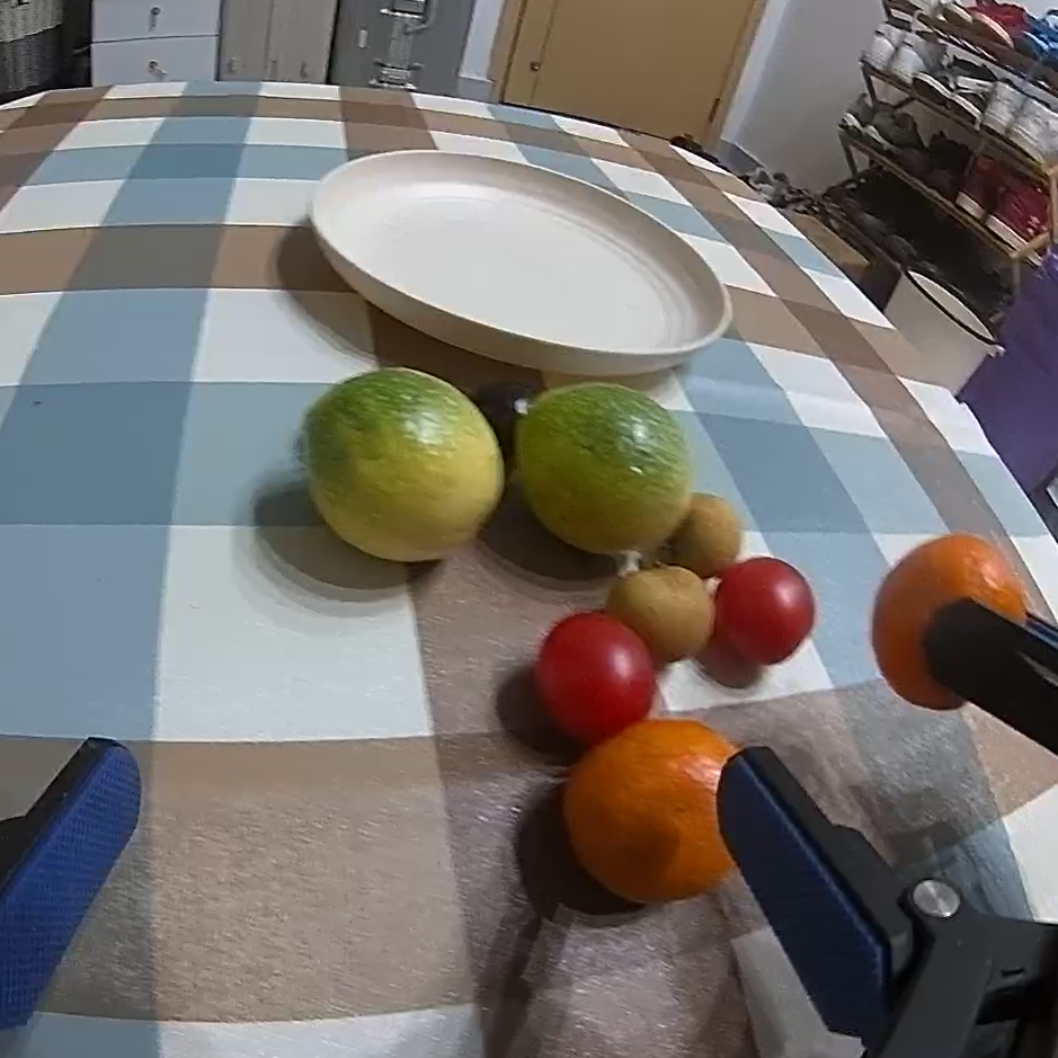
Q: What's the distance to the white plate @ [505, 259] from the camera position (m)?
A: 0.311
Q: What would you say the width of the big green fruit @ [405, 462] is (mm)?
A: 46
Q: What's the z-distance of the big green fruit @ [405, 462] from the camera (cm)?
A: 15.7
